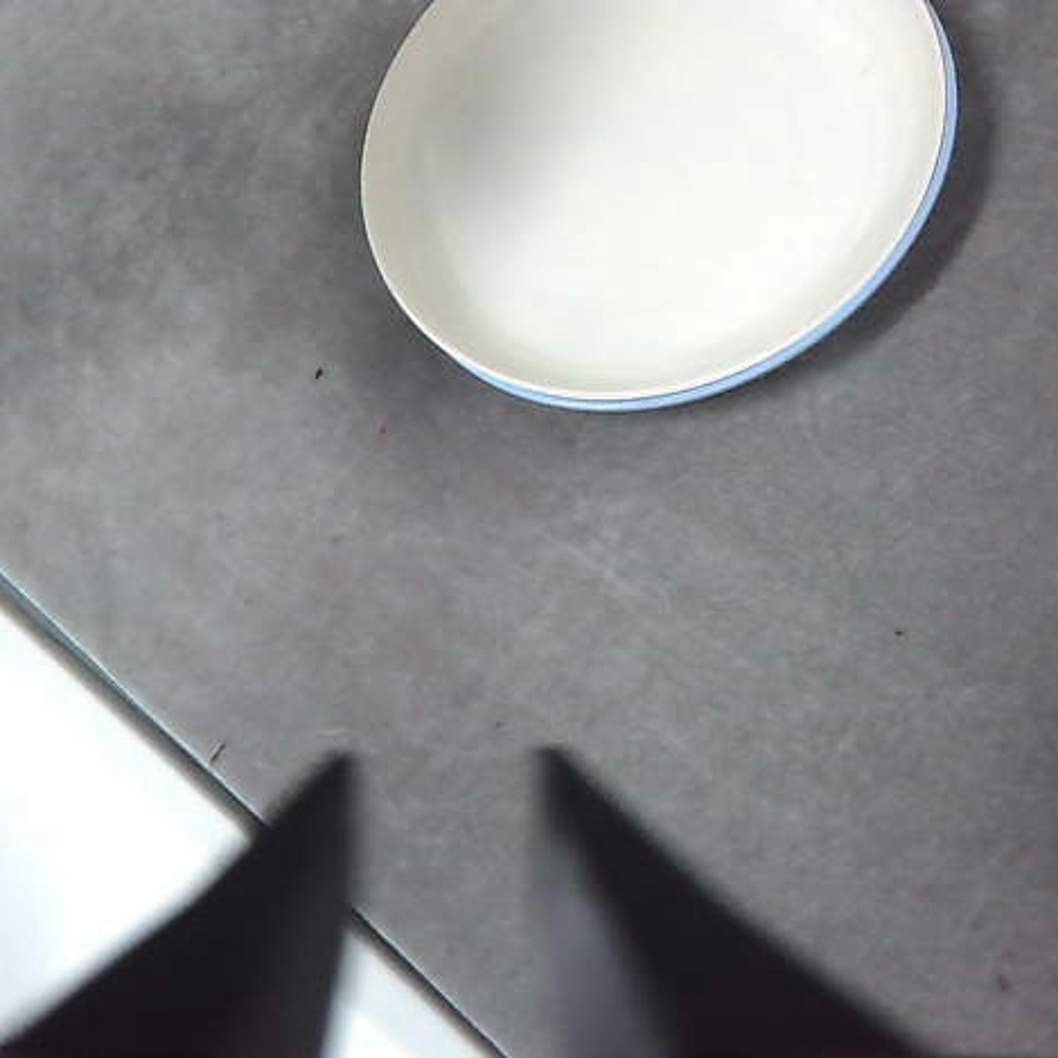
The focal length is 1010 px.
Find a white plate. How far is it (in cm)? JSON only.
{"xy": [650, 183], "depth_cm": 37.9}
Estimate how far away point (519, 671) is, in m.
0.35
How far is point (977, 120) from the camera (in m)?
0.34
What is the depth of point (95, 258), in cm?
49.3
